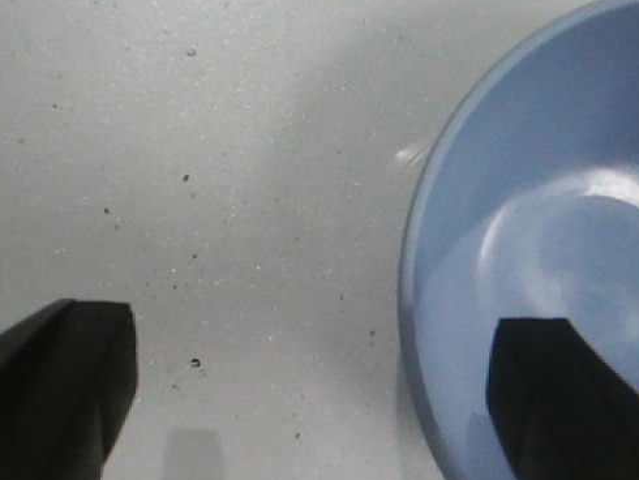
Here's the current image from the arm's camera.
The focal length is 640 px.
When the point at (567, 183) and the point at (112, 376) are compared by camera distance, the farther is the point at (567, 183).
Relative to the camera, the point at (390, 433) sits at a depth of 18.4 centimetres.
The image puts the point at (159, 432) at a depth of 18.0 centimetres.
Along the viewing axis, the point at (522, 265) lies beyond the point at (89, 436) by 9.9 centimetres.
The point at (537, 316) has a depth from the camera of 18.6 centimetres.
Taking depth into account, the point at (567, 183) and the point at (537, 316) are 3.9 centimetres apart.
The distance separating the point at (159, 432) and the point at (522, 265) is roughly 11.3 centimetres.
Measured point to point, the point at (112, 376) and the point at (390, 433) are 10.7 centimetres apart.
